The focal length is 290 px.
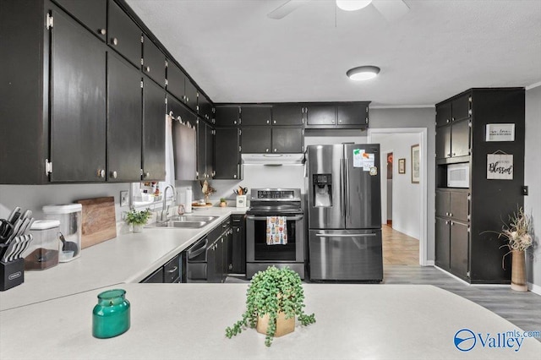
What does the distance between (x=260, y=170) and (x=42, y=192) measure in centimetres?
313

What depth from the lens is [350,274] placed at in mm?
3600

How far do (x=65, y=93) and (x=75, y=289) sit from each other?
0.85m

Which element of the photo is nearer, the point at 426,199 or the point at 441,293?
the point at 441,293

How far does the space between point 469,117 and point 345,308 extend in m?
3.69

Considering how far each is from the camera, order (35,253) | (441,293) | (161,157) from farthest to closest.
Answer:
(161,157) → (35,253) → (441,293)

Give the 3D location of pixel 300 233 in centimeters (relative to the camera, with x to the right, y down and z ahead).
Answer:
(38, 68, 367)

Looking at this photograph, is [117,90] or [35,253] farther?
[117,90]

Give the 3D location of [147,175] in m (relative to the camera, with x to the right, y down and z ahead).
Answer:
(-0.89, -0.03, 2.11)

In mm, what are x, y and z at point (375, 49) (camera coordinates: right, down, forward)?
(898, -1114, 2482)

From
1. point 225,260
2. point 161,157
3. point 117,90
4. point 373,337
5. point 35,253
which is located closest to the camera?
point 373,337

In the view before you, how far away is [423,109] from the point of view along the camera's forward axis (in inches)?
171

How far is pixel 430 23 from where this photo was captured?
205 cm

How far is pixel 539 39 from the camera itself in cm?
229

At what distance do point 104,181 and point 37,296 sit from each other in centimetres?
67

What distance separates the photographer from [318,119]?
419cm

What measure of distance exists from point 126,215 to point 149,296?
4.99 ft

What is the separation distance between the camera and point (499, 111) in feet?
11.6

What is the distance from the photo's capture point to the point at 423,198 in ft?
14.2

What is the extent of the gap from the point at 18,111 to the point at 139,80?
89 centimetres

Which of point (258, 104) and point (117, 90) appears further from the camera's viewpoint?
point (258, 104)

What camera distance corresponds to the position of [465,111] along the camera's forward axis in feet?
12.1

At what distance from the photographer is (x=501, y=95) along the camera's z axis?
11.6 feet
